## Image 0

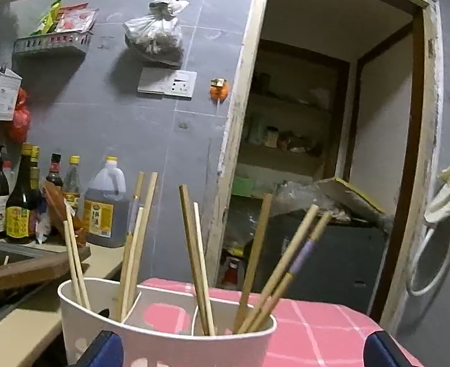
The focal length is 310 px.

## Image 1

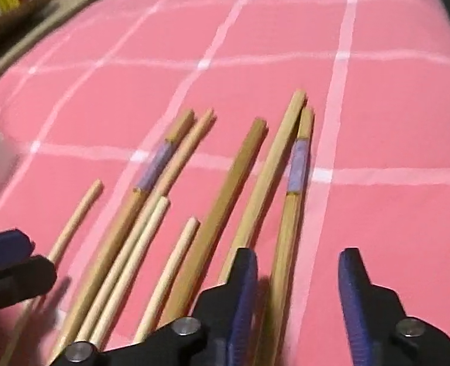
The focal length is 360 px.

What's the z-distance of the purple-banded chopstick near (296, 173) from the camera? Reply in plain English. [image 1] Its depth is about 0.17 m.
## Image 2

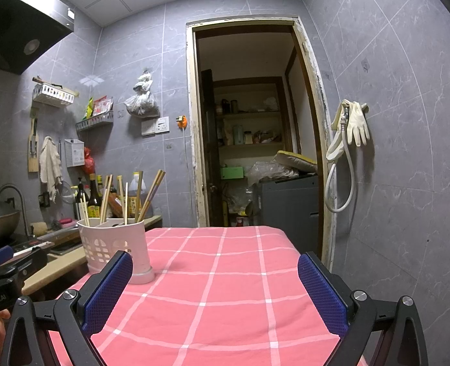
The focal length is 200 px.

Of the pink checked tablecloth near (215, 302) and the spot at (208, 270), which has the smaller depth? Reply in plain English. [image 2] The pink checked tablecloth near (215, 302) is nearer.
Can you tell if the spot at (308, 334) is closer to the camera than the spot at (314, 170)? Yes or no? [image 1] yes
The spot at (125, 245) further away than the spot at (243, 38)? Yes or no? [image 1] no
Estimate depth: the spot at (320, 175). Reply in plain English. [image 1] It's 0.17 m away.
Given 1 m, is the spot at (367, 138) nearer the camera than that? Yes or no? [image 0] no
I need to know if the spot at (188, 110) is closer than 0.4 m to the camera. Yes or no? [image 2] no
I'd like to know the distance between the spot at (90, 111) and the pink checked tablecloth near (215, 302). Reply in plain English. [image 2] About 1.28 m.
